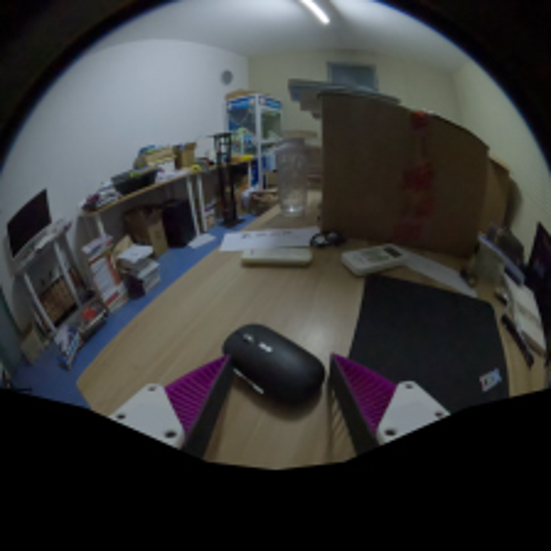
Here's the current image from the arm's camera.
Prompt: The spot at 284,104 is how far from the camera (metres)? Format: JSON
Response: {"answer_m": 3.064}

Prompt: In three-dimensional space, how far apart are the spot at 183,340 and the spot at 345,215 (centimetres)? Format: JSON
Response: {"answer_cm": 37.2}

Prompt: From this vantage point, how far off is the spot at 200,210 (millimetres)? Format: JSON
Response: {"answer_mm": 2274}

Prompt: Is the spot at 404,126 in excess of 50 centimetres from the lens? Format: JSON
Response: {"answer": false}

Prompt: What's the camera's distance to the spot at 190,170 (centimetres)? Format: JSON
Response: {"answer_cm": 191.6}

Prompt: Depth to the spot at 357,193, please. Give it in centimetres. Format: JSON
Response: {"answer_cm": 38.1}

